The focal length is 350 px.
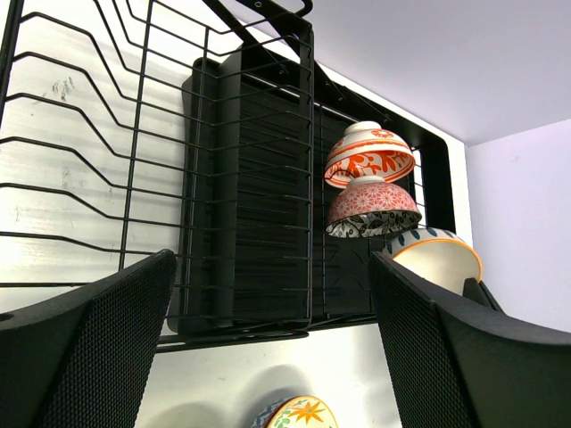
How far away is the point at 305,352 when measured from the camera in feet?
1.53

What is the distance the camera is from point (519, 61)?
1.821ft

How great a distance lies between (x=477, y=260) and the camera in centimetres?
37.1

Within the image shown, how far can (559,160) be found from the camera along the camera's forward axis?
0.75 m

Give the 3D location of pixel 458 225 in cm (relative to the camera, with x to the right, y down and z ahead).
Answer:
(40.0, 2.0, 79.8)

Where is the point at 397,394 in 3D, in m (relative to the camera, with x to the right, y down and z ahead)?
(0.037, 0.058, 0.113)

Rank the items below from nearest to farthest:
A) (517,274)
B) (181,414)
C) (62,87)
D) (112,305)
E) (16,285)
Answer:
1. (112,305)
2. (16,285)
3. (62,87)
4. (181,414)
5. (517,274)

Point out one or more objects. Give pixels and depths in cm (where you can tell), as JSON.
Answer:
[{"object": "red-orange bowl", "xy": [368, 153]}, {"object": "pink patterned bowl", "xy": [373, 207], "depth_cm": 38.1}]

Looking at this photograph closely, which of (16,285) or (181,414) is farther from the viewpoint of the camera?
(181,414)

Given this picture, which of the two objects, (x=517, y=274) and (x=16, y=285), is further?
(x=517, y=274)

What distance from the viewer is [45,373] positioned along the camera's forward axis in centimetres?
6.9

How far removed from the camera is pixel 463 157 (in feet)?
2.85

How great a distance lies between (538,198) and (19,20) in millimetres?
926

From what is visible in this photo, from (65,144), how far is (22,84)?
60 millimetres

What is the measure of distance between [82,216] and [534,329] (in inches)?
13.82

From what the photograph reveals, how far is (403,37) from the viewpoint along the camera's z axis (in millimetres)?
503

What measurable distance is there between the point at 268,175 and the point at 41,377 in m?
0.37

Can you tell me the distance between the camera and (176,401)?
35.3 cm
